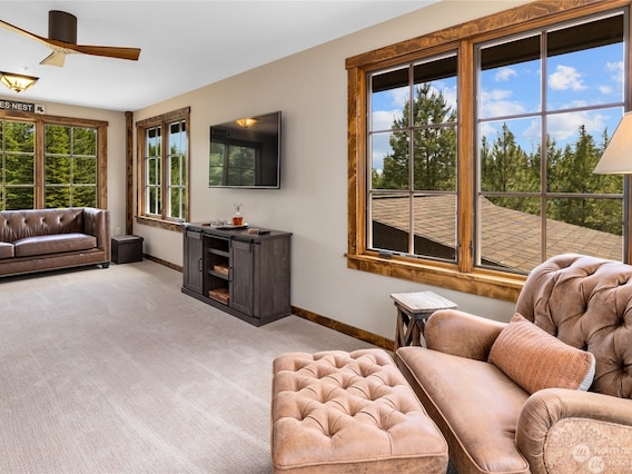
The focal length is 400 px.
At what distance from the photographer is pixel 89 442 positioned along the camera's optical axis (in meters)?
1.90

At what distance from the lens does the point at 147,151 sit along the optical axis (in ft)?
22.1

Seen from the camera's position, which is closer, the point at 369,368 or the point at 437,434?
the point at 437,434

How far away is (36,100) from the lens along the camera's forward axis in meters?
5.94

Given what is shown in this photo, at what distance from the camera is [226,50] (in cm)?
382

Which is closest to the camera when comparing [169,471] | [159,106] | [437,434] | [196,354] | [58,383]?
[437,434]

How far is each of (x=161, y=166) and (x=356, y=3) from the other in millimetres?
4308

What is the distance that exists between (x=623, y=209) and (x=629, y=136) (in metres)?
0.84

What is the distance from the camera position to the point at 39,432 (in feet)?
6.44

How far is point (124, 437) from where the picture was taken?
194 cm

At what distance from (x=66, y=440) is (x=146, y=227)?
516cm

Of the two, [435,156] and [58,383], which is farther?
[435,156]

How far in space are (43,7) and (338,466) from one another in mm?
3519

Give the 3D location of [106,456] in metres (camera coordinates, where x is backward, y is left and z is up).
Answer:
(-1.80, 0.95, -1.00)

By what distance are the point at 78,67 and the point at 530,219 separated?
4669 millimetres

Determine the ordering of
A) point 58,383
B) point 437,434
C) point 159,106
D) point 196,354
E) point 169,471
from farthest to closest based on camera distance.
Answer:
1. point 159,106
2. point 196,354
3. point 58,383
4. point 169,471
5. point 437,434

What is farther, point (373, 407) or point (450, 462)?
point (450, 462)

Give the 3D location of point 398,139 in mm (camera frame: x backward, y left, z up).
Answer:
(-3188, -650, 766)

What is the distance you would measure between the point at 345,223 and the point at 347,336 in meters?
0.96

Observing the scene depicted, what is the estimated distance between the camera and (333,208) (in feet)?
11.7

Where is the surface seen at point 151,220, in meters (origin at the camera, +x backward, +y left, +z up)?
(-6.41, 2.65, 0.26)

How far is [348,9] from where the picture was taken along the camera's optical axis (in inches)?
115

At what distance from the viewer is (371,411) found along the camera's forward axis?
142cm
